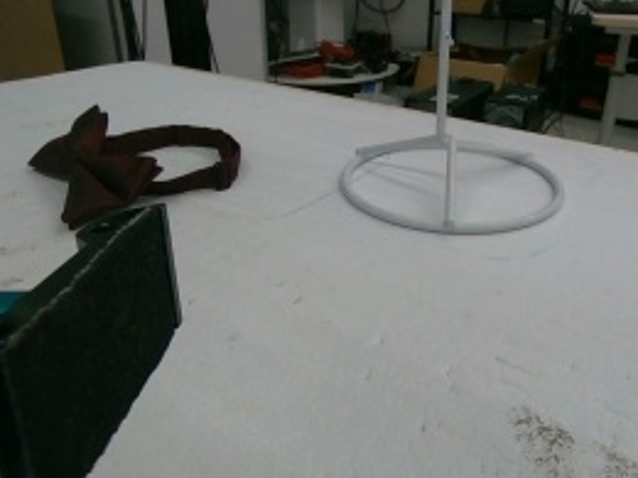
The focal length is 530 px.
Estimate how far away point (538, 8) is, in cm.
282.9
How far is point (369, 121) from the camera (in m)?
0.458
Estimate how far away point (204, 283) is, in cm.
23.4
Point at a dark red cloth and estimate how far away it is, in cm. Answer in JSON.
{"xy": [89, 160], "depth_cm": 30.1}
